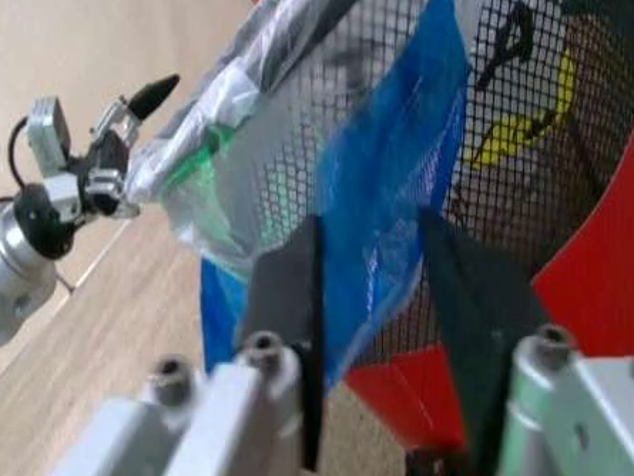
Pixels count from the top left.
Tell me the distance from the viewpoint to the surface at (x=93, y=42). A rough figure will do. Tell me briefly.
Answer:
The camera is 158 cm from the surface at (x=93, y=42).
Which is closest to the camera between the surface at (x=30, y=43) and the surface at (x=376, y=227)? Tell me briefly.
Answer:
That would be the surface at (x=376, y=227).
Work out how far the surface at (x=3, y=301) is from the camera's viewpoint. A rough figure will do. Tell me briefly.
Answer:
The camera is 49 cm from the surface at (x=3, y=301).
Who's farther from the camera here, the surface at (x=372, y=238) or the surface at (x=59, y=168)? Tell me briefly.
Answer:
That would be the surface at (x=59, y=168).
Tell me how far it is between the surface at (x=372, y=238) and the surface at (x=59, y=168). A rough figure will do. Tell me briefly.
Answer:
My estimate is 43 cm.
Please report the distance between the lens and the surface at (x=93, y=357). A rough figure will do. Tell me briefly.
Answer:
123 cm, roughly.
